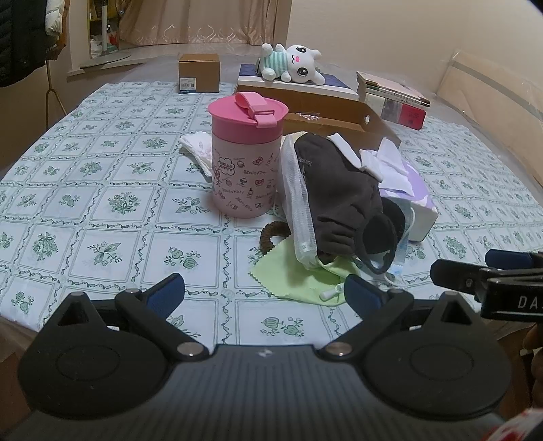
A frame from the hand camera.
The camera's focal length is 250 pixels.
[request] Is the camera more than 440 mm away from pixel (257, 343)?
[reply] no
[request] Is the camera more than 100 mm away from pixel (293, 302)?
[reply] yes
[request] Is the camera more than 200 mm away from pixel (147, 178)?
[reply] yes
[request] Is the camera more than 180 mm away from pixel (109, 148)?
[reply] yes
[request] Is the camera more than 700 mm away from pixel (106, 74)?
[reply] yes
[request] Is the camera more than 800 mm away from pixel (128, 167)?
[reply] no
